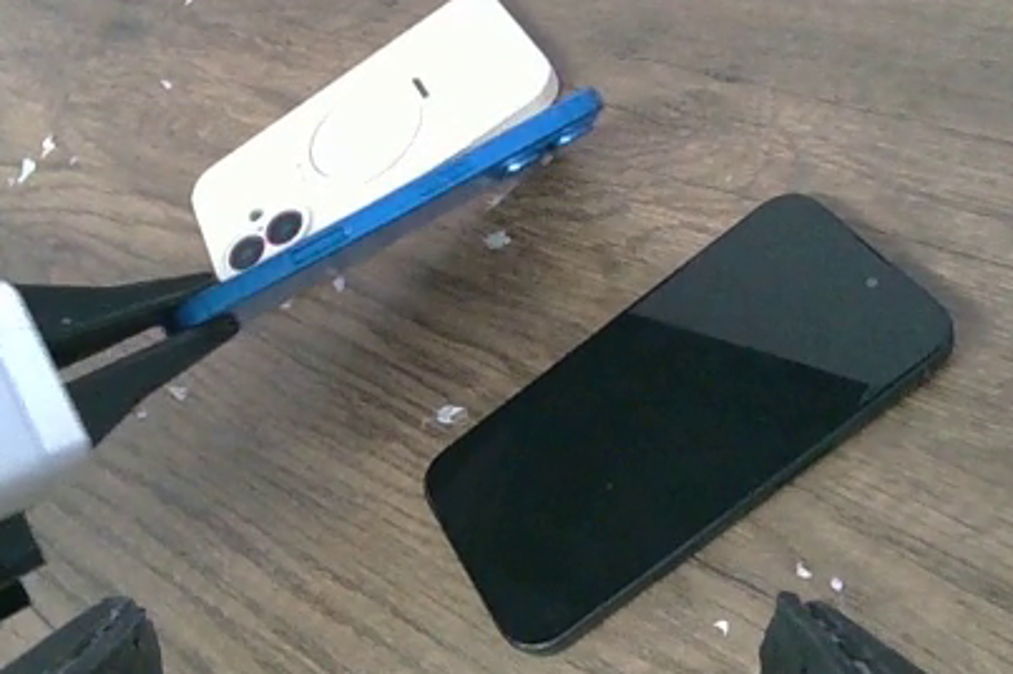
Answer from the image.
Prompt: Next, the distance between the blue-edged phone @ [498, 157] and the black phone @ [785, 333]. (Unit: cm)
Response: 9.8 centimeters

